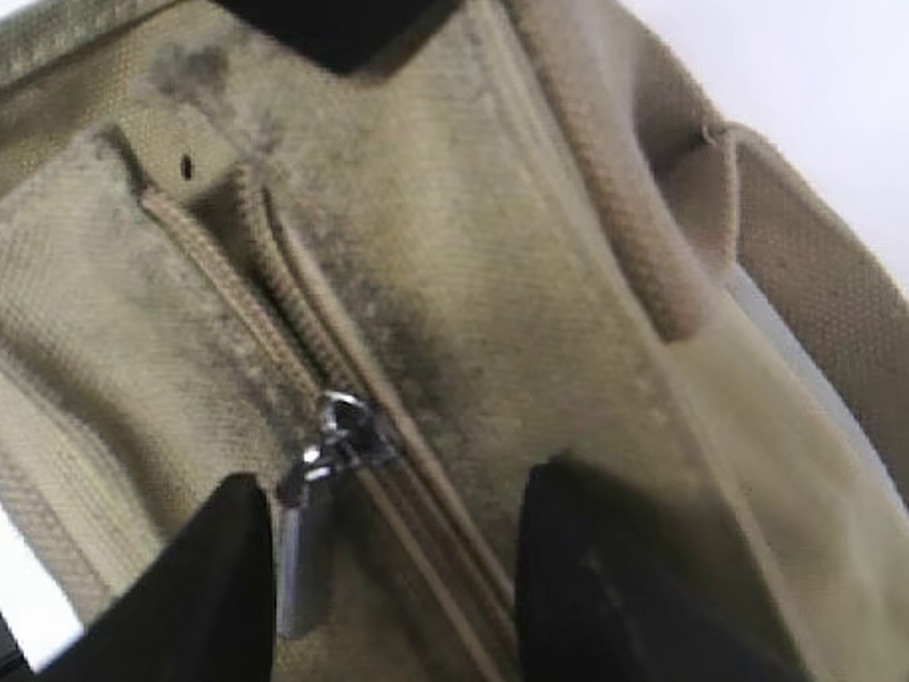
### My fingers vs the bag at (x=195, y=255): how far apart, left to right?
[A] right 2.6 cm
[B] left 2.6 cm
B

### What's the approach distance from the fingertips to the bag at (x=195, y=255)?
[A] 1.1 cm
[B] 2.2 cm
B

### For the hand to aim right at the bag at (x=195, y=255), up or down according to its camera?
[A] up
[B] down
A

